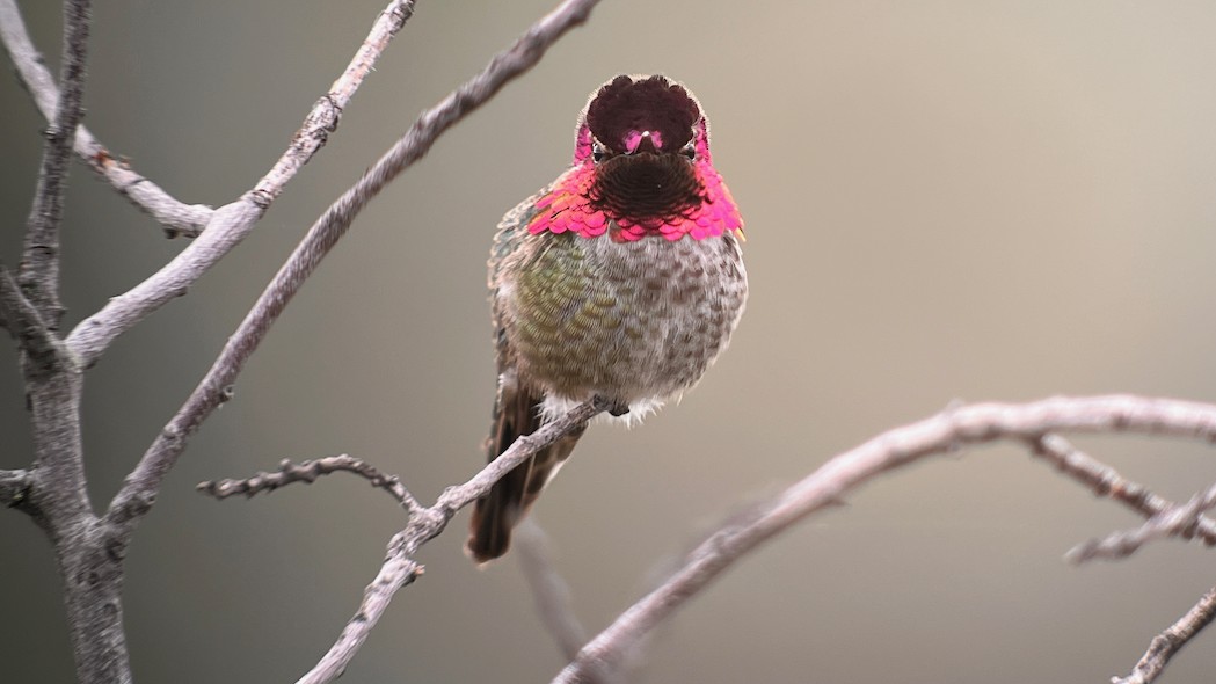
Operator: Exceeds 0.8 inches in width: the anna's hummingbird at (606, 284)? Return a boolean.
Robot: True
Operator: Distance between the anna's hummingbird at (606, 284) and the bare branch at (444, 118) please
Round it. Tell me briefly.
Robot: It's about 3 inches.
